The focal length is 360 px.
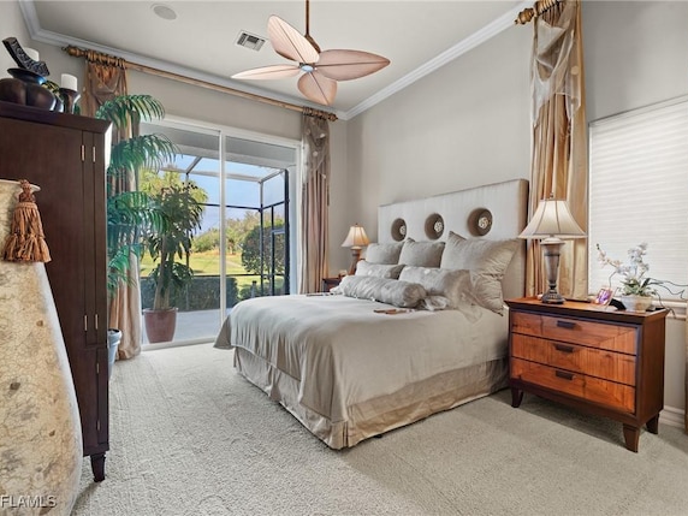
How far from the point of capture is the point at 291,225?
16.9ft

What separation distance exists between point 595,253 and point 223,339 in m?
3.03

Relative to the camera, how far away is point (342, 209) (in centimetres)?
535

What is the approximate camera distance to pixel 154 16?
3.22 meters

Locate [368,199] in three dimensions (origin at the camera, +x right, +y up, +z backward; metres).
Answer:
(0.35, 0.82, -4.97)

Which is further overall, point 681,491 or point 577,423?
point 577,423

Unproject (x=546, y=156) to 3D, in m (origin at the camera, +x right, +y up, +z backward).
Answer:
(1.55, 0.77, -2.69)

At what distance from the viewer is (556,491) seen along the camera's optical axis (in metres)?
1.56

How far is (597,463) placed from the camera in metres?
1.77

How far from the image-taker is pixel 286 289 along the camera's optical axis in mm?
5203

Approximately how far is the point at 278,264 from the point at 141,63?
277cm

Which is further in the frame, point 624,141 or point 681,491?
point 624,141

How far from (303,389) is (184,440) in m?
0.75

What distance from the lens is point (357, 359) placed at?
195 centimetres

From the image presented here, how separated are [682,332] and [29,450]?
129 inches

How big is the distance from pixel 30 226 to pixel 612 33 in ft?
11.5

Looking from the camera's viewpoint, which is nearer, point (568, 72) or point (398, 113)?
point (568, 72)

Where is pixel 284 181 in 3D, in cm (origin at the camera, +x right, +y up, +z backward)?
(-84, 110, -519)

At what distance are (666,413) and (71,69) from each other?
5.70 meters

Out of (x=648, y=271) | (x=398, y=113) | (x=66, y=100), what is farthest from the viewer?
(x=398, y=113)

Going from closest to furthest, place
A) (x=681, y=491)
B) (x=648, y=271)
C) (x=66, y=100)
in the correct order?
(x=681, y=491) → (x=66, y=100) → (x=648, y=271)

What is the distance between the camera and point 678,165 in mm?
2168

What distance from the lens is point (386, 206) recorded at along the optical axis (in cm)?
435
